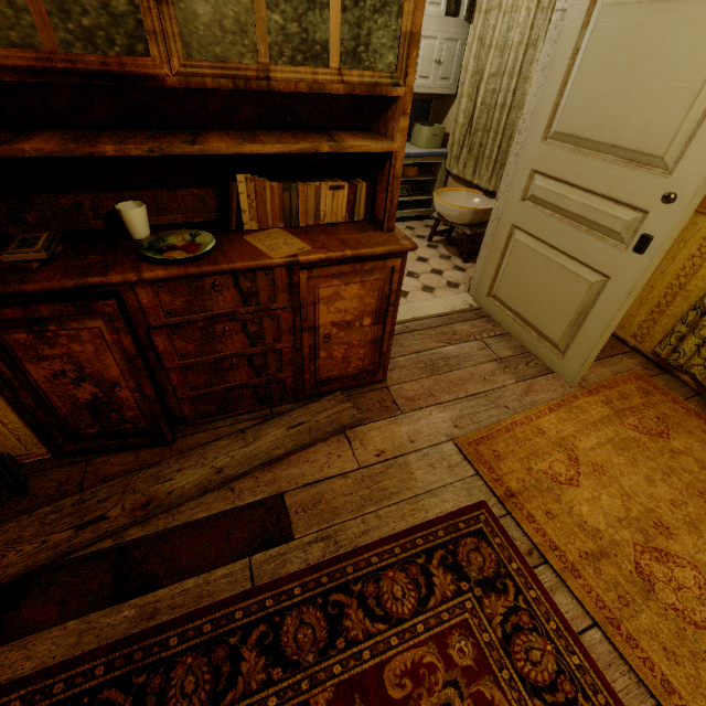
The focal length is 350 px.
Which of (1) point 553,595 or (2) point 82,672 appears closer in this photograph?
(2) point 82,672

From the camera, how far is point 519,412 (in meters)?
2.21

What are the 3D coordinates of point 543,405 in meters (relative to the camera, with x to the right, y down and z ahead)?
(1.21, 0.33, 2.24)

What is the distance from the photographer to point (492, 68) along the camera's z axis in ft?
11.0

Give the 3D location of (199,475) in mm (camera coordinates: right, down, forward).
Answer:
(-745, 596, 1710)

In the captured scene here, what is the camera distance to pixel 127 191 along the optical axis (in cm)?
160

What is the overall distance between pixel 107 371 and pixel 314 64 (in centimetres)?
147

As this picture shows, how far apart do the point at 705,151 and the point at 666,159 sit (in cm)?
15

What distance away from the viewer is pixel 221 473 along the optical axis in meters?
1.73

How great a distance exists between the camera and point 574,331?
229cm

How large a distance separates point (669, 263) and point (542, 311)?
0.93 m

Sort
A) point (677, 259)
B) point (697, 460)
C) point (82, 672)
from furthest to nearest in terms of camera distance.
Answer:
point (677, 259) → point (697, 460) → point (82, 672)

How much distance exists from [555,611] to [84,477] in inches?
85.6

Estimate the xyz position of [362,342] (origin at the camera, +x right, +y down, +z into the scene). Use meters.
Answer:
(0.05, -0.06, 2.05)

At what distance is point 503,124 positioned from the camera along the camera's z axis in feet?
11.1

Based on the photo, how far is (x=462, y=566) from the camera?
4.94ft

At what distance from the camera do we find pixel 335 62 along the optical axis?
1292 mm

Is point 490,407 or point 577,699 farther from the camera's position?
point 490,407

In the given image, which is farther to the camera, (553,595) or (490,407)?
(490,407)

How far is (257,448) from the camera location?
185 cm

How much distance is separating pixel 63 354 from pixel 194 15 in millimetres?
1291

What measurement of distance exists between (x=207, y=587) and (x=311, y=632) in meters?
0.45

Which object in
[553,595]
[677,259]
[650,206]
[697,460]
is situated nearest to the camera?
[553,595]
